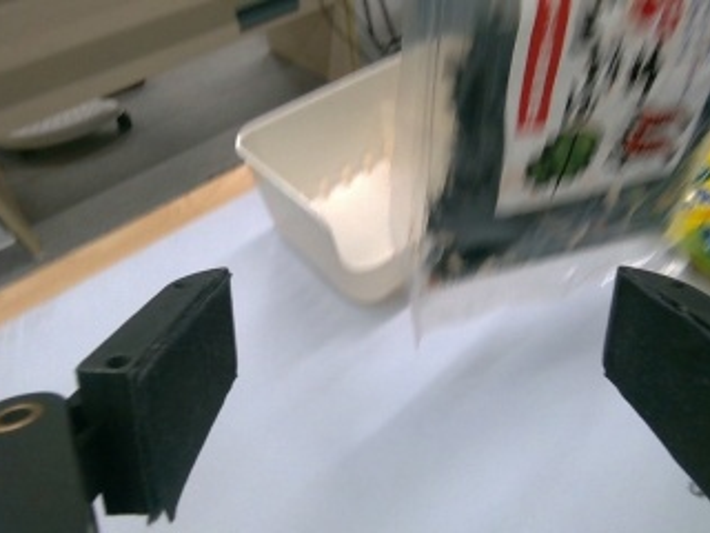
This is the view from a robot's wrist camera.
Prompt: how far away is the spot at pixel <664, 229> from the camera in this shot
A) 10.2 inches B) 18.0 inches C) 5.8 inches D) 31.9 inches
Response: A) 10.2 inches

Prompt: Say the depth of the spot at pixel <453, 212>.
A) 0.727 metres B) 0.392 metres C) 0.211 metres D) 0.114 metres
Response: C) 0.211 metres

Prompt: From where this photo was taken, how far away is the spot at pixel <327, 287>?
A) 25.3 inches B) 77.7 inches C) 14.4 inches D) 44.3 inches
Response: C) 14.4 inches

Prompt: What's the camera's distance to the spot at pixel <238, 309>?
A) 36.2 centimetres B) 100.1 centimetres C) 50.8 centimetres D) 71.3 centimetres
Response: A) 36.2 centimetres

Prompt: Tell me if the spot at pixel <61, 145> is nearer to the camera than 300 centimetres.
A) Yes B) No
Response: A) Yes

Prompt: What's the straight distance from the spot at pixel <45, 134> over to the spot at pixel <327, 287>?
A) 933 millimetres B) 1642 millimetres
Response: B) 1642 millimetres

